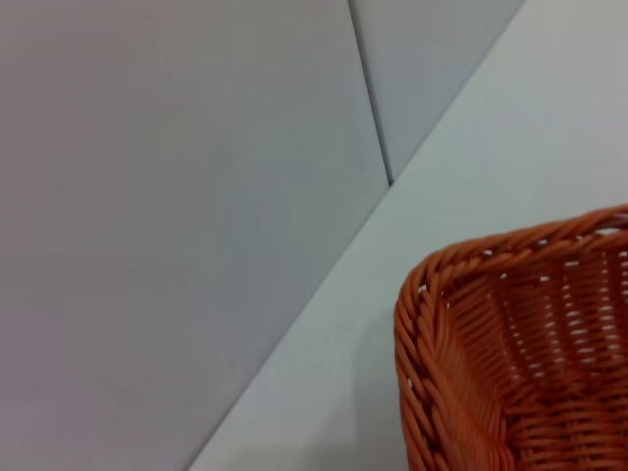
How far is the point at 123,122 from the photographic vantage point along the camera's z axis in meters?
0.192

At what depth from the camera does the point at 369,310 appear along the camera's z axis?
1.185 ft

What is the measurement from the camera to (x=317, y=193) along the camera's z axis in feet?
1.018

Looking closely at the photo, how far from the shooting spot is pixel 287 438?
33.0 centimetres

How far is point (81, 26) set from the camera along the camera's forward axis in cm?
16.8

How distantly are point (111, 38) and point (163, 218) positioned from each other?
2.76 inches

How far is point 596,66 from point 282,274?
0.896ft

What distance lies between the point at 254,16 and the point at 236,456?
0.231m

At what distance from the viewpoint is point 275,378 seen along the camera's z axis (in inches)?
13.88

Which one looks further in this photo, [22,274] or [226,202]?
[226,202]

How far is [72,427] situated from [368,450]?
15.2 centimetres

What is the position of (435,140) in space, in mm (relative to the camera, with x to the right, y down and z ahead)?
(88, -67, 414)

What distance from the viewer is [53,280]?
0.196m

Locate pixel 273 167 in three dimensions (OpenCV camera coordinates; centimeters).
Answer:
(-1.5, -3.2, 26.8)

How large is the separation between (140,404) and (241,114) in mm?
133

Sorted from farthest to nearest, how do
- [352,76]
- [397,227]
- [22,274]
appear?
[397,227], [352,76], [22,274]

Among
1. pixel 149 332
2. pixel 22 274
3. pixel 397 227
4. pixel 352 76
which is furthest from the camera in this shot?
pixel 397 227

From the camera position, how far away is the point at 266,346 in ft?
1.100

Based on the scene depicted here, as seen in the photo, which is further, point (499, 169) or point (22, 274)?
point (499, 169)

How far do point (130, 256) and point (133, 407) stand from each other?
0.078m

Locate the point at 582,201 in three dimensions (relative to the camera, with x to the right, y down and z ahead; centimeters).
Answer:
(16.3, -2.2, 35.9)

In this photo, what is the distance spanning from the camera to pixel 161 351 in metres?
0.258

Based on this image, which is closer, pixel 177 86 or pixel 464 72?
pixel 177 86
